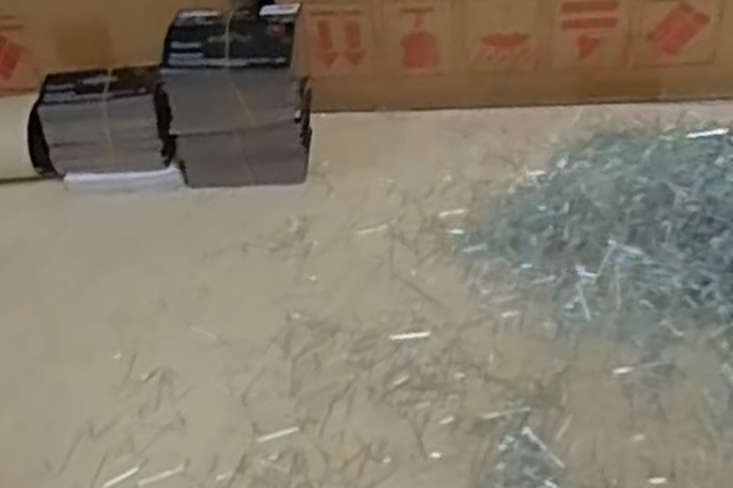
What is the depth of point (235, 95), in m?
0.70
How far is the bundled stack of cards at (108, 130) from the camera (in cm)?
77.9
